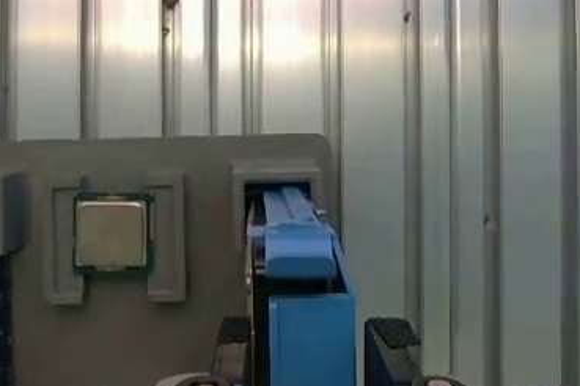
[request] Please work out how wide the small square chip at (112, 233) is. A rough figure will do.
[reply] 33 millimetres
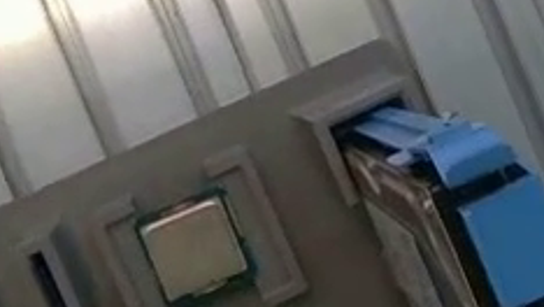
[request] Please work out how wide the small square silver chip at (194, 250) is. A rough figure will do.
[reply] 34 millimetres
